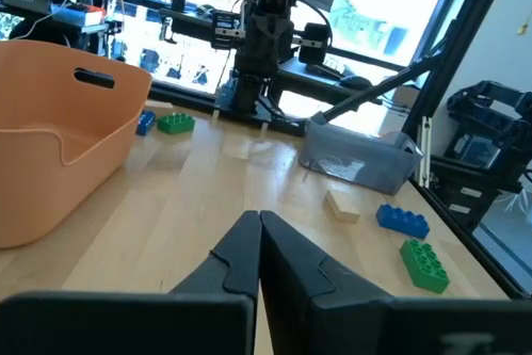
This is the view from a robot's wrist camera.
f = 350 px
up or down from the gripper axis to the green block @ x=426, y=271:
Down.
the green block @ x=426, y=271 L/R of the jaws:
Right.
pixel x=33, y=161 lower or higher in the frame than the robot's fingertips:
Higher.
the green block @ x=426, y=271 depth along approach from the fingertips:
0.221m.
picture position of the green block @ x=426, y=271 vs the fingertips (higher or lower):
Lower.
